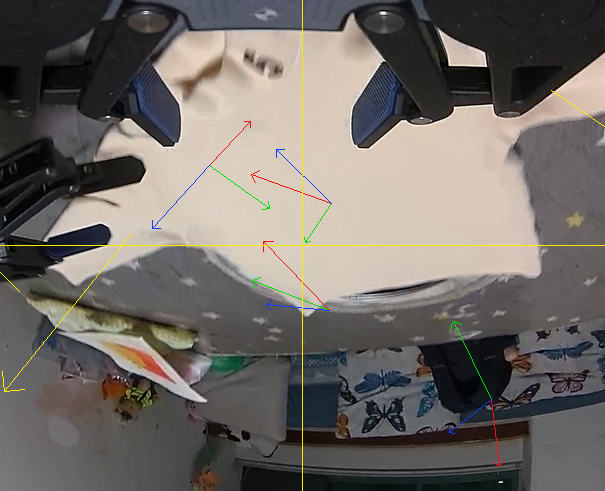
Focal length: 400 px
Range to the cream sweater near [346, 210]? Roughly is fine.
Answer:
It's about 1 foot away.
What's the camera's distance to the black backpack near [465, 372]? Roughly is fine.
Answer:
4 feet.
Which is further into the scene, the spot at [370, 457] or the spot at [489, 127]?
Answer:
I think the spot at [370, 457].
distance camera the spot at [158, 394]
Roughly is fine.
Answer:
Depth: 7 feet.
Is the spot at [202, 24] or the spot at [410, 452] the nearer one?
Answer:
The spot at [202, 24], by the look of it.
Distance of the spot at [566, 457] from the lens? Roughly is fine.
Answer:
I'd estimate 5 feet.
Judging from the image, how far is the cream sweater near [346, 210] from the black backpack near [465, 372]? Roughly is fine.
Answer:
Somewhere around 4 feet.
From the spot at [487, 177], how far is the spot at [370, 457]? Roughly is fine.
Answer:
roughly 8 feet
